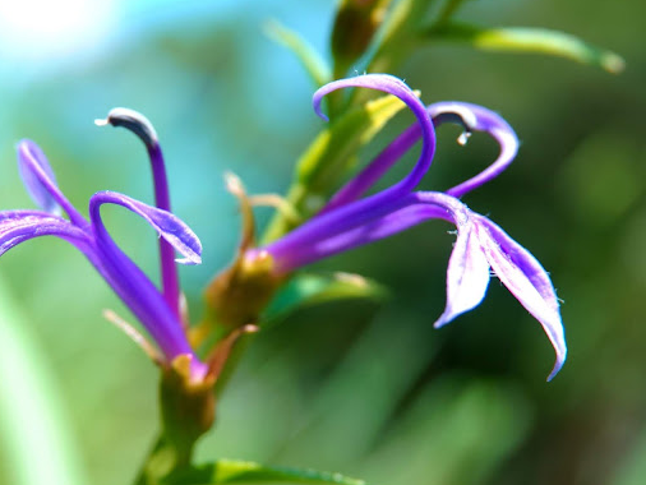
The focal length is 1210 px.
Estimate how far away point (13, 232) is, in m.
0.083
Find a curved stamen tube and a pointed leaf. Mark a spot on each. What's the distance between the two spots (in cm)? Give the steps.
Curved stamen tube: at (160, 192), depth ≈ 9.1 cm
Pointed leaf: at (272, 475), depth ≈ 8.6 cm
Gap in the image plane ≈ 2.2 cm
Depth gap = 9.1 − 8.6 = 0.5 cm
Distance = √(gap in the image plane² + depth gap²) = √(2.2² + 0.5²) = 2.3 cm
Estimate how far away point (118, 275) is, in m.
0.089
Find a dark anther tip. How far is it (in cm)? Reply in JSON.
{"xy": [134, 125], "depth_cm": 9.1}
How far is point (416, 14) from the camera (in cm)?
10.3
